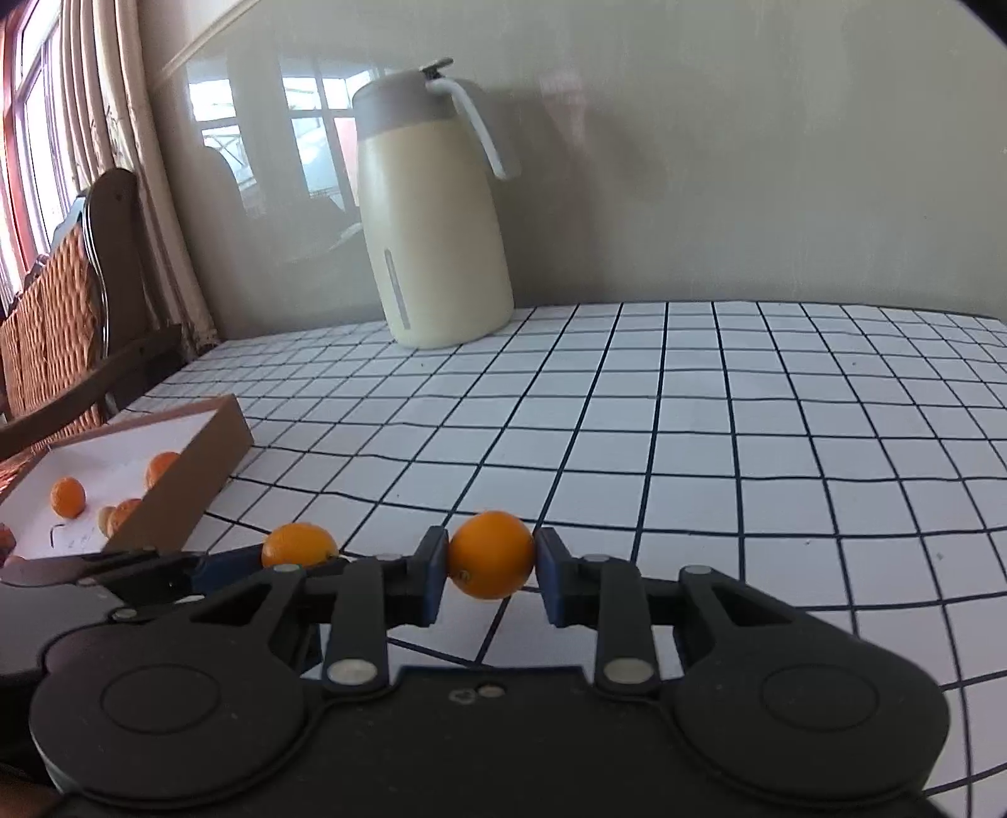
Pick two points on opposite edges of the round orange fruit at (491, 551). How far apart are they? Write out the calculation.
Actual span ≈ 2.6 cm
Opposite edges: (491, 511), (491, 600)
Apparent span = 600 − 511 = 89 px
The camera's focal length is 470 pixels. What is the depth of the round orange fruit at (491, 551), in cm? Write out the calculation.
Distance = focal length × actual span / apparent span = 470 × 2.6 / 89 = 13.7 cm
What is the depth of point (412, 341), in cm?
44.6
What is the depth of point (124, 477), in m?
0.343
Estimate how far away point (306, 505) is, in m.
0.267
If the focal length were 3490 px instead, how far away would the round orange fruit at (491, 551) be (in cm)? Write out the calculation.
Distance = focal length × actual span / apparent span = 3490 × 2.6 / 89 = 102.0 cm
